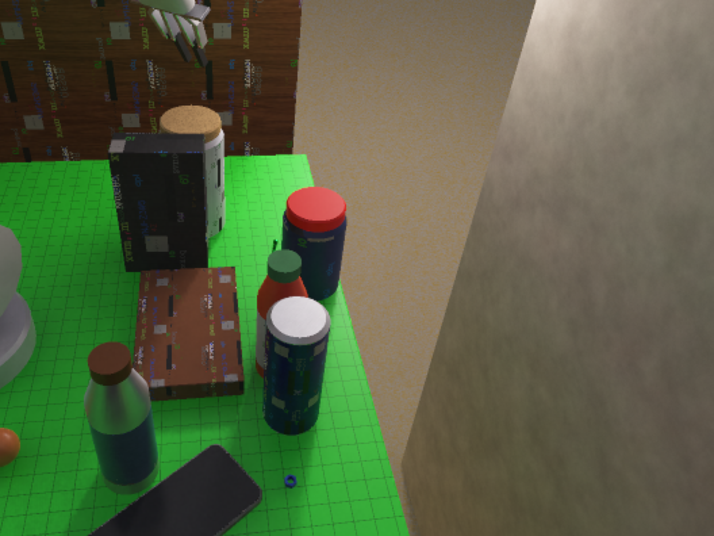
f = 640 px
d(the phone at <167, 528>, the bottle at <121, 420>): 10.7 cm
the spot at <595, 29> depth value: 75.5 cm
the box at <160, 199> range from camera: 65.9 cm
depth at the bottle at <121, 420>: 46.7 cm
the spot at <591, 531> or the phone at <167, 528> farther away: the spot at <591, 531>
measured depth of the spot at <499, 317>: 105.3 cm
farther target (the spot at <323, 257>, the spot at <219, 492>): the spot at <323, 257>
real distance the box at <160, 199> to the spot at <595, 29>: 53.4 cm
